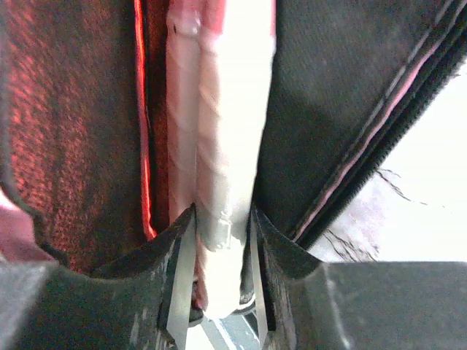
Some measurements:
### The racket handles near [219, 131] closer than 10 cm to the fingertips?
Yes.

